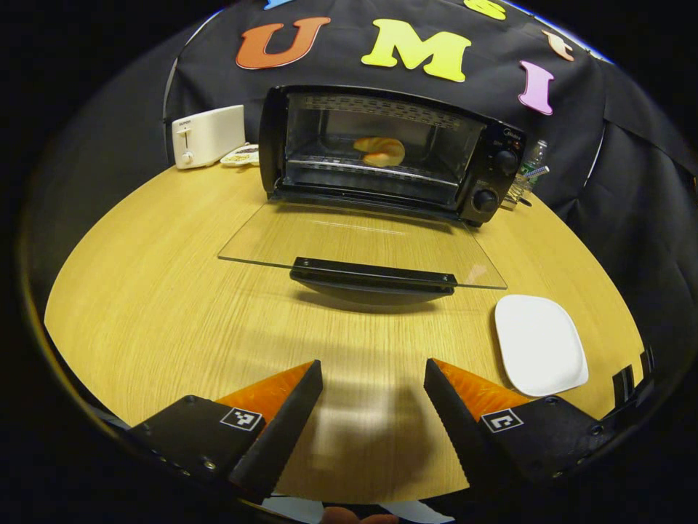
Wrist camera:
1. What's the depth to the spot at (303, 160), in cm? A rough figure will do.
28cm.
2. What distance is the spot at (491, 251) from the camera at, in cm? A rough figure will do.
27cm.
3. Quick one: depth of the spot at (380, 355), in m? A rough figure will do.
0.16m.
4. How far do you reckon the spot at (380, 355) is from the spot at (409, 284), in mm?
67mm.
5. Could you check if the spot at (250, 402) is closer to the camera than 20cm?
Yes.
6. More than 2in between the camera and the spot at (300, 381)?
Yes.
